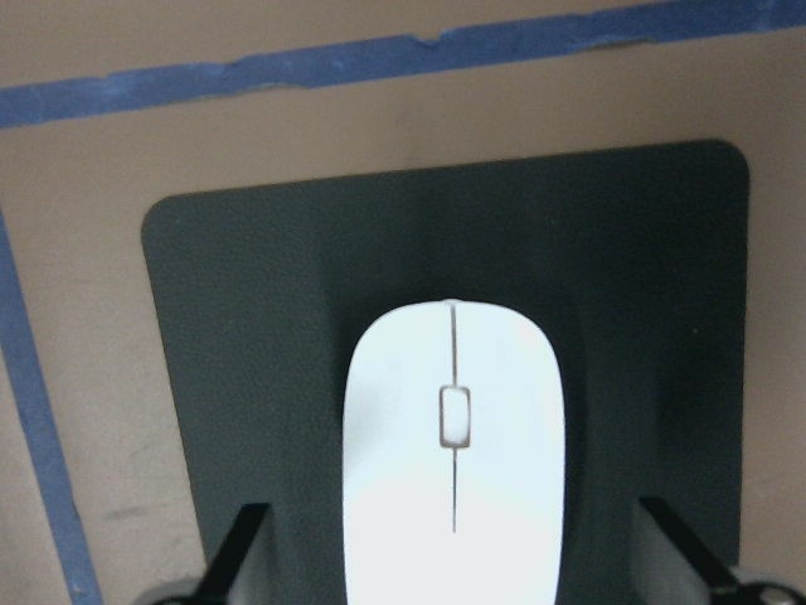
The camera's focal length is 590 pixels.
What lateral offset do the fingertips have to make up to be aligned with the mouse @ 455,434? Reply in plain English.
0.1 centimeters right, roughly.
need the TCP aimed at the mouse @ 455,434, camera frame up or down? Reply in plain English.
It has to go up to point at the mouse @ 455,434.
